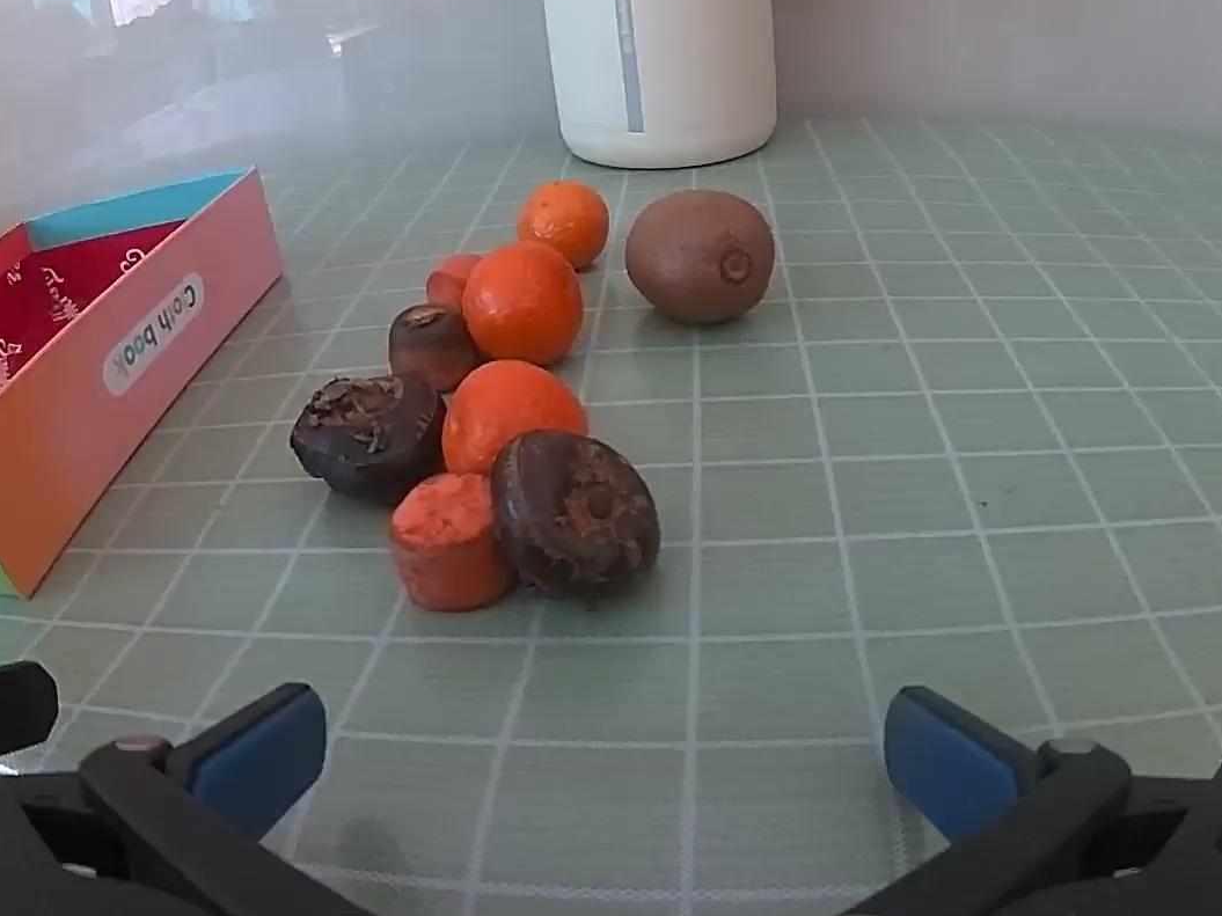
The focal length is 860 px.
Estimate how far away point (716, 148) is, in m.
0.432
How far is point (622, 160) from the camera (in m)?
0.440
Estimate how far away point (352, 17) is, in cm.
50.9
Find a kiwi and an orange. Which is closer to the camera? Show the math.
Kiwi: pixel (701, 249), depth ≈ 27.2 cm
Orange: pixel (502, 401), depth ≈ 21.3 cm
Comparison: 21.3 < 27.2
Closer to the camera: orange
